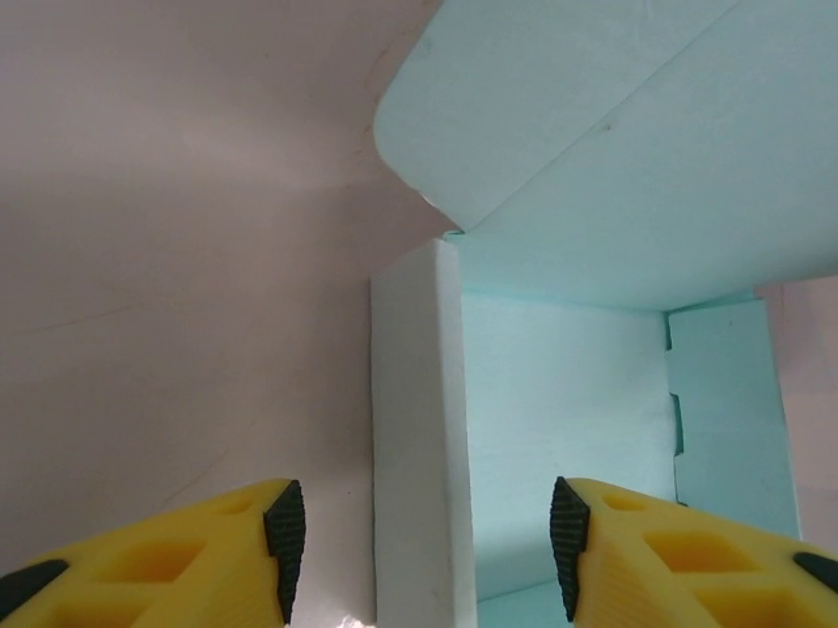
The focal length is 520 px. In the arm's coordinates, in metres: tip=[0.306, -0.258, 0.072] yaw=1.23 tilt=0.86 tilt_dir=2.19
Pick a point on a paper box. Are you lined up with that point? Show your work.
Paper box: at (525, 332)
Going straight down, the gripper lands at: (318, 481)
Error right in the image ≈ 0.076 m
Error up in the image ≈ 0.047 m
Image right, in the arm's axes = (cos(yaw), sin(yaw)) = (cos(1.23), sin(1.23)) = (0.334, 0.942)
Image up, in the arm's axes = (-sin(yaw), cos(yaw)) = (-0.942, 0.334)
Move = error right × image right + error up × image up = 0.076 × (0.334, 0.942) + 0.047 × (-0.942, 0.334) = (-0.019, 0.087) m
Goal = tip + move = (0.306, -0.258) + (-0.019, 0.087) = (0.287, -0.171) m
Distance to move = √((-0.019)² + 0.087²) = 0.089 m
Lined up (within 0.02 m)? 0.089 ≥ 0.02, so no
